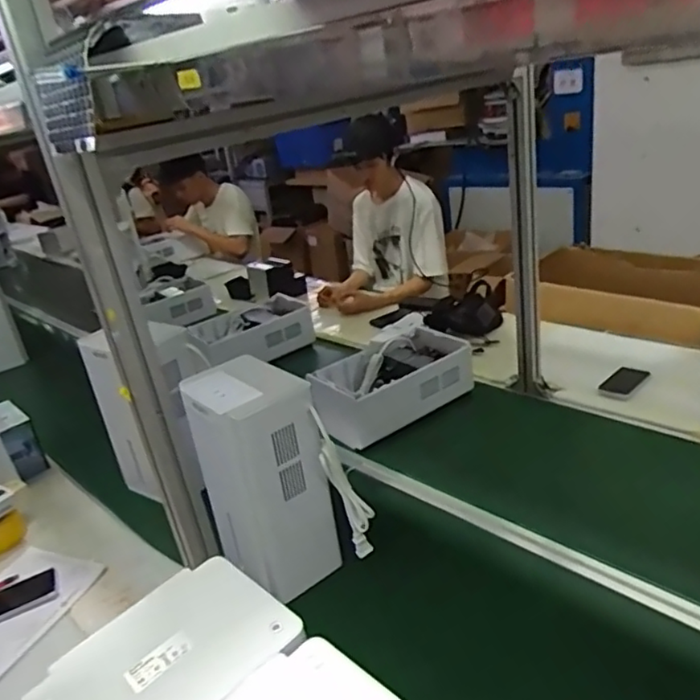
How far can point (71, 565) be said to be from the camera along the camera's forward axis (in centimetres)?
113.1

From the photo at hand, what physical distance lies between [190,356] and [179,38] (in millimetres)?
844

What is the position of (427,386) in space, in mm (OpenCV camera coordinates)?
(178, 85, 1417)

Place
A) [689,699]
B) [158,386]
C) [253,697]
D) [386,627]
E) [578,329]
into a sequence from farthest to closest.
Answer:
[578,329], [158,386], [386,627], [689,699], [253,697]

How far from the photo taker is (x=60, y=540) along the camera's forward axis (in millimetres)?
1232

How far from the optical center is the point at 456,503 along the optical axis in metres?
1.148

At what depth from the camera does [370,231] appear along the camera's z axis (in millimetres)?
2364

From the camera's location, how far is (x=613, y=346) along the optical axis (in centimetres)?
157.1

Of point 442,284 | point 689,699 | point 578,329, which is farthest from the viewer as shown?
point 442,284

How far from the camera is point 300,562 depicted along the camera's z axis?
102.4cm

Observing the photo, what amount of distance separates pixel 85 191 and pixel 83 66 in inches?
6.92

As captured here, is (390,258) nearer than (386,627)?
No

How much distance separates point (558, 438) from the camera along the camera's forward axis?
1.355 metres

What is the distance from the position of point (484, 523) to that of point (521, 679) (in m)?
0.259

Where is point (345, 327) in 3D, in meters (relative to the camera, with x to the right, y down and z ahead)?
(-0.013, -0.073, 2.040)

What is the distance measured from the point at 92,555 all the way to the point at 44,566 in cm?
9.2

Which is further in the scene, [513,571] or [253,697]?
[513,571]

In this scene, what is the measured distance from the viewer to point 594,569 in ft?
3.184

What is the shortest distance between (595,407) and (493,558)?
526mm

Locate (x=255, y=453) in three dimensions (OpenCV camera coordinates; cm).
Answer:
(-14.1, 15.6, 92.7)

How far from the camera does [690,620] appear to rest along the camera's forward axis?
85.4 cm

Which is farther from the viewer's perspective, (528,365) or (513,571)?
(528,365)

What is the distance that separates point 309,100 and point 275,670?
66.8 cm
